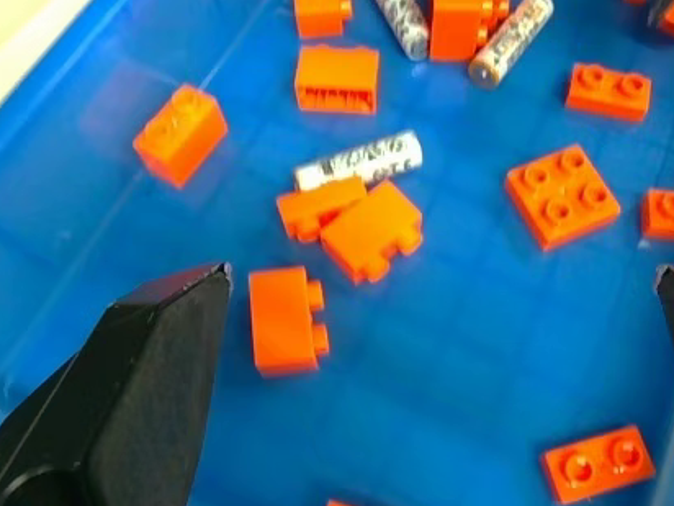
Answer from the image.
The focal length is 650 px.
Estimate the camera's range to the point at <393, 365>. 0.204 m
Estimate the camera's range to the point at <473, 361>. 0.203 m
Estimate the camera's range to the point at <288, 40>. 0.263 m
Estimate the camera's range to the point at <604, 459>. 0.181 m
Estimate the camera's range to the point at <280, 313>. 0.201 m
